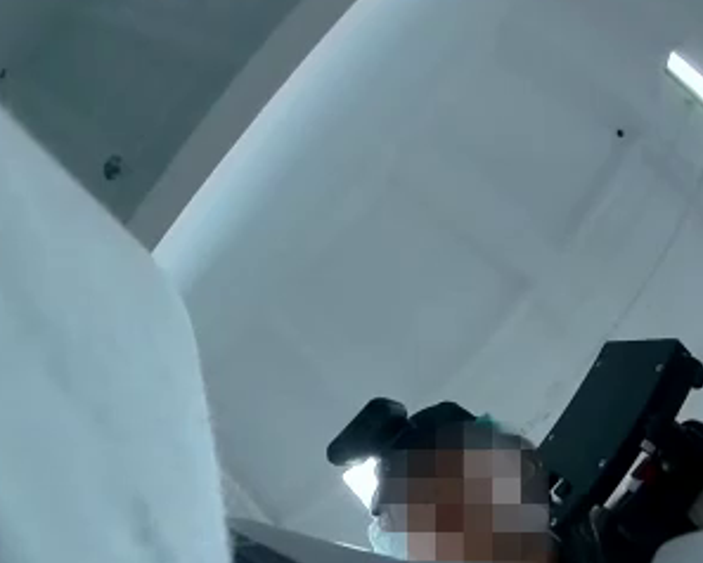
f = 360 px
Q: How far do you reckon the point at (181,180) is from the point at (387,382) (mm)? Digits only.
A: 1746
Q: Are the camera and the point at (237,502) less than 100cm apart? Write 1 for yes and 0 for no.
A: 0
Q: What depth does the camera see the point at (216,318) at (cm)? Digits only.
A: 232.4
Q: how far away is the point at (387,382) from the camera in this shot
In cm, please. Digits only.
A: 236.1
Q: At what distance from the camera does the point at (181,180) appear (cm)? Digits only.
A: 126.0
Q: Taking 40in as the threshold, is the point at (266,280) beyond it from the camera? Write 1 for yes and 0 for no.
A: 1
